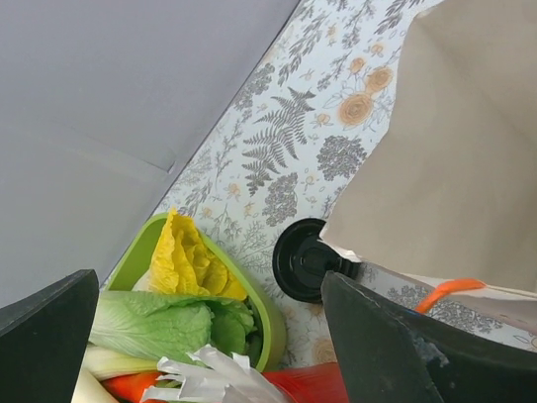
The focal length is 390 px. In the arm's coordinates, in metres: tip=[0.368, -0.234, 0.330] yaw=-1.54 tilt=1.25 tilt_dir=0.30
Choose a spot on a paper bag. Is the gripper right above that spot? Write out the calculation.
Paper bag: at (440, 204)
Spot straight below the gripper: (413, 317)
Offset right in the picture ≈ 0.066 m
Offset up in the picture ≈ 0.046 m
Picture right, in the arm's axes = (cos(yaw), sin(yaw)) = (cos(-1.54), sin(-1.54)) = (0.031, -1.000)
Picture up, in the arm's axes = (-sin(yaw), cos(yaw)) = (1.000, 0.031)
Move = offset right × picture right + offset up × picture up = 0.066 × (0.031, -1.000) + 0.046 × (1.000, 0.031) = (0.048, -0.065) m
Goal = tip + move = (0.368, -0.234) + (0.048, -0.065) = (0.416, -0.299) m
Length of the move = √(0.048² + (-0.065)²) = 0.081 m
Lined up (within 0.02 m)? 0.081 ≥ 0.02, so no
